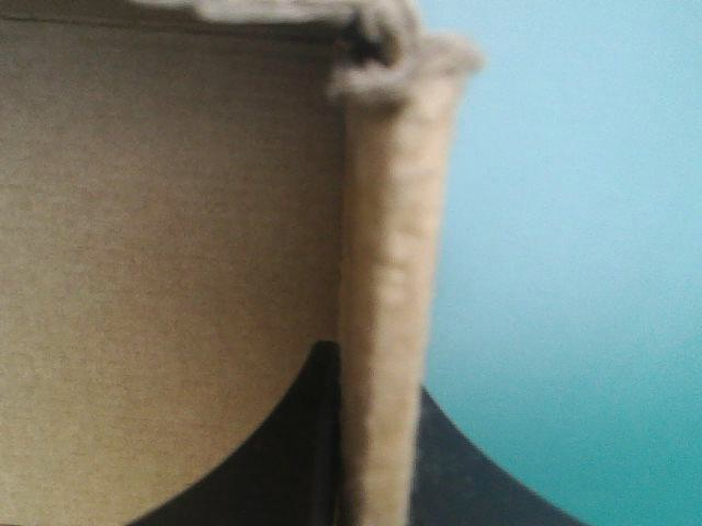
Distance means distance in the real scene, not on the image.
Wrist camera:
How far do you reckon pixel (438, 468) is from pixel (294, 458)?
Answer: 1.9 cm
How far is pixel (438, 468) from me, looking through this camera?
a) 12.5 cm b) 7.3 cm
Answer: b)
Estimate how far pixel (263, 444) lies from pixel (301, 503) in the physical scene.
Answer: 1.7 cm
Estimate the extra distance from the camera to pixel (301, 412) compared with pixel (301, 503).
Answer: 2.5 cm
How far apart are pixel (286, 489) and pixel (428, 433) in real space, point to point?
a) 11.0 cm b) 2.5 cm c) 5.3 cm d) 1.2 cm
Answer: b)
Where along the depth axis is pixel (263, 444), counting from the camera?
a) 4.9 cm b) 7.8 cm
Answer: b)
Give me the depth of pixel (286, 489).
a) 1.4 cm b) 0.6 cm c) 3.0 cm d) 6.6 cm
Answer: d)
Could you estimate how far pixel (294, 458) is from the camera?
a) 7.4 cm b) 2.4 cm c) 4.2 cm
Answer: a)
